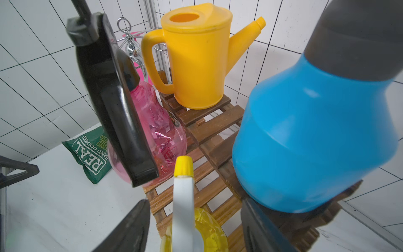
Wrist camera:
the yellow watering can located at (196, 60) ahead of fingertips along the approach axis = 0.143 m
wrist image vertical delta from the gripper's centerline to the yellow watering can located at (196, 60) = 0.077 m up
